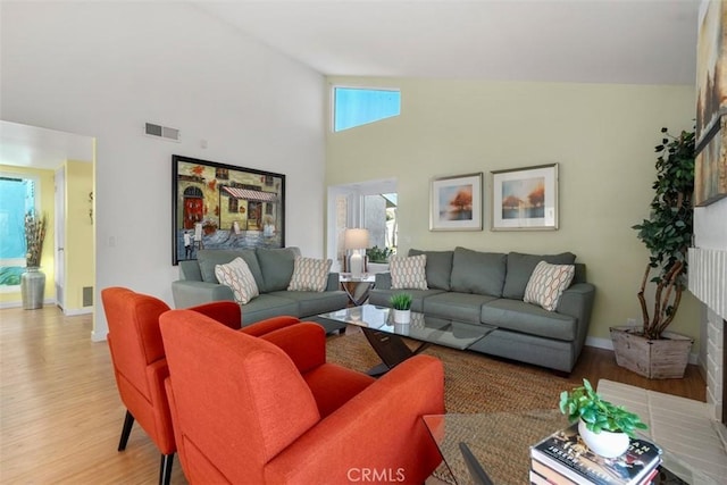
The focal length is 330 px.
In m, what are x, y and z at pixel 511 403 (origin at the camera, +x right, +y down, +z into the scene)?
(1.01, 1.10, 2.25)

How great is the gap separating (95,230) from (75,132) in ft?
3.26

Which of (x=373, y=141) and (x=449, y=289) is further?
(x=373, y=141)

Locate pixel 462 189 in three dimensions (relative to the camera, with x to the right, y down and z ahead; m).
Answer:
(1.32, -0.71, 4.39)

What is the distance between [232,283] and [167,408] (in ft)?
6.60

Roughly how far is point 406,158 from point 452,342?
3393mm

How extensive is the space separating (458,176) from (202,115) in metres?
3.46

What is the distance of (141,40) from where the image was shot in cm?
373

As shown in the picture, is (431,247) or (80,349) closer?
(80,349)

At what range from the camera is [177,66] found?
13.3 feet

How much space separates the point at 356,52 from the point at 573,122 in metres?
2.77

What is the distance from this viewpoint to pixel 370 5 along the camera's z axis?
3.09m

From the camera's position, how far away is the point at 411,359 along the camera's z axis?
4.01ft

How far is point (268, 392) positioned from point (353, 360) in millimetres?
2358

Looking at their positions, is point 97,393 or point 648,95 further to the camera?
point 648,95

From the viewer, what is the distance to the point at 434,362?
4.01 ft

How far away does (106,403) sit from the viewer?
7.43 ft

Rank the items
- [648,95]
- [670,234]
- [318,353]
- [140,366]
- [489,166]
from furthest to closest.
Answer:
[489,166], [648,95], [670,234], [318,353], [140,366]

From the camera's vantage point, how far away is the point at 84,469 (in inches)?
63.4

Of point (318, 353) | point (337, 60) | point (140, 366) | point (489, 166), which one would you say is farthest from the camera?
point (337, 60)

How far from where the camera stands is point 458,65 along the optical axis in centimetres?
384

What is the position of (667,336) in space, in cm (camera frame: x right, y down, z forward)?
(259, 80, 282)

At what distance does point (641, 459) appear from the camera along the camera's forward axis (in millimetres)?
844
